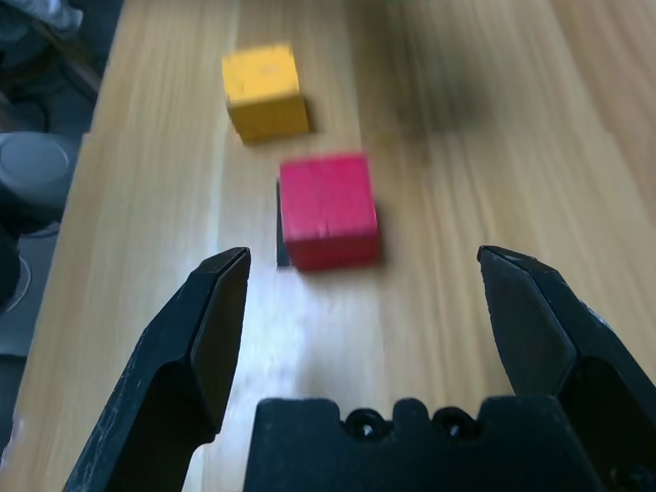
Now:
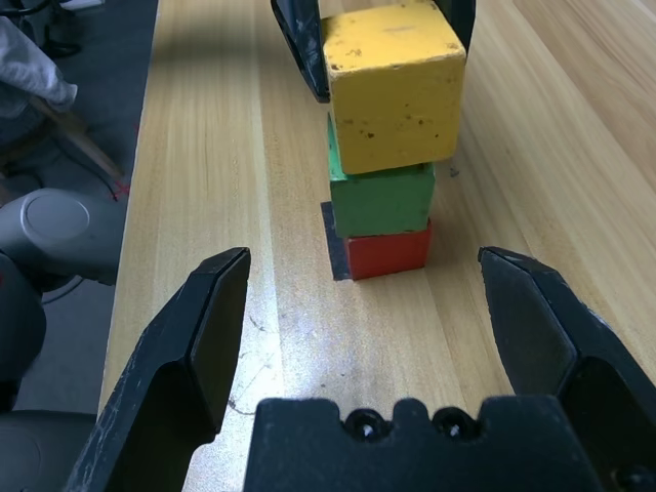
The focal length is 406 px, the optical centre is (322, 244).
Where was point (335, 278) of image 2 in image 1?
[279, 265]
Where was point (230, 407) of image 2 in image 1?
hidden
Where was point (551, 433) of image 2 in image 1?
on the gripper
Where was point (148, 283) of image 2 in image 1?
[89, 251]
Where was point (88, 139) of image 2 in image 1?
[93, 71]
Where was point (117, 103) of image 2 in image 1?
hidden
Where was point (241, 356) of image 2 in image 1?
hidden
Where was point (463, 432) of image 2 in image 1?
on the gripper
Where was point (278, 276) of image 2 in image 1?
hidden
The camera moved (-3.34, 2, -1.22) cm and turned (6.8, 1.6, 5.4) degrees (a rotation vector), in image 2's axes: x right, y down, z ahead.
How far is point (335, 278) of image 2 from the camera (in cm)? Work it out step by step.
Match in image 1: (279, 265)
Lens distortion: small
With the camera's turn undone = (279, 265) rotated by (-6.8, -1.6, -5.4) degrees = (271, 319)
Disparity in x = 271 − 335 = -64 px
Pixels from centre = 271 − 322 = -51 px
Depth = (focal length × move right − pixels from centre × move ahead) / disparity = (406 × (-3.34) − (-51) × (-1.22)) / (-64) = (-1356.04 − 62.22) / (-64) = -1418.26 / (-64) = 22.2 cm
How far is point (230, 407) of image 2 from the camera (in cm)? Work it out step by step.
Match in image 1: hidden, so can't triangulate
Depth by eye ≈ 18.5 cm
